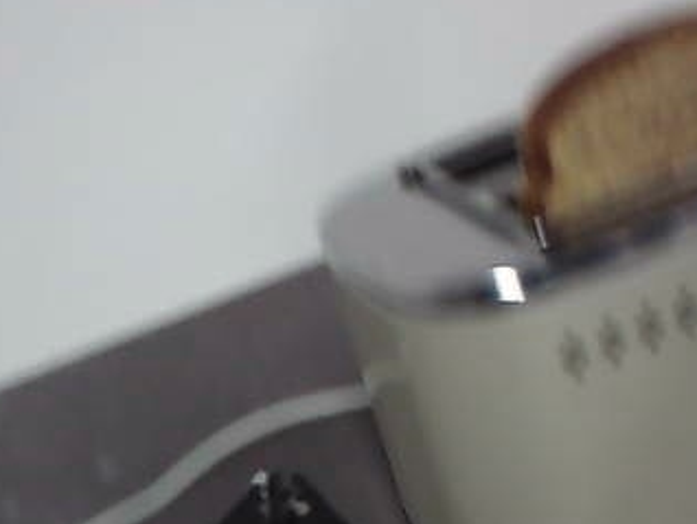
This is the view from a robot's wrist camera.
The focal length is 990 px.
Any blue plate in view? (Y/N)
N
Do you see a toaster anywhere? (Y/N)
Y
